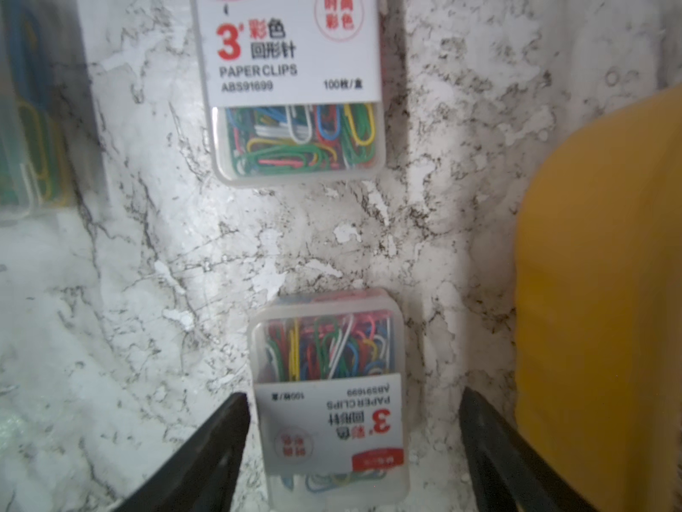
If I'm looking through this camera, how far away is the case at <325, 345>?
approximately 9.3 cm

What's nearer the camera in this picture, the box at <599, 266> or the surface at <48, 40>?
the box at <599, 266>

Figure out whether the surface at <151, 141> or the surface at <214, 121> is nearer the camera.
the surface at <214, 121>

